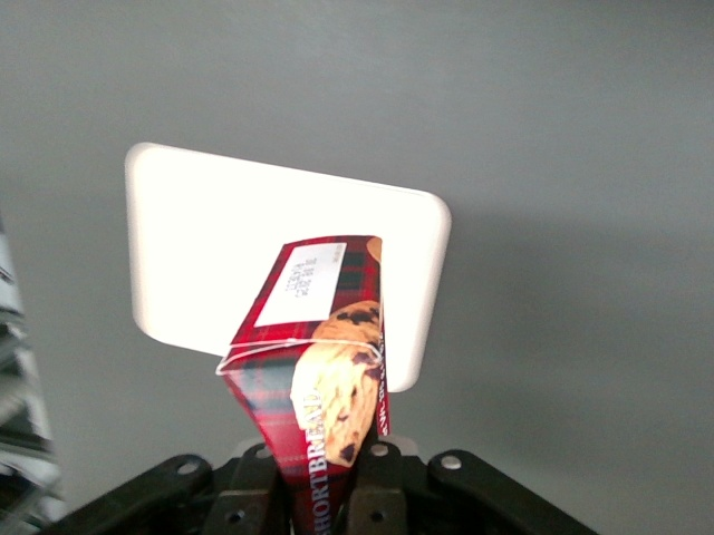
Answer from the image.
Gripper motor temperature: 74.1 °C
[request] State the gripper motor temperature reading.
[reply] 74.1 °C
[request] hey which is further back, the red cookie box seen at (325, 401) or the spot at pixel (126, 433)
[reply] the spot at pixel (126, 433)
[request] What's the distance between the red cookie box seen at (325, 401) and the spot at pixel (85, 451)? Roughly is fine.
[reply] roughly 64 cm
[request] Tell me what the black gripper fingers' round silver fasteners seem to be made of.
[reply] They seem to be made of metal.
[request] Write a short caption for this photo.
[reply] A robot gripper holds a red tartan package of shortbread above a white rectangular object on a grey surface.
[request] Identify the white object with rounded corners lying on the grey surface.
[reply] It looks like a plain white rectangular tray or shallow container.
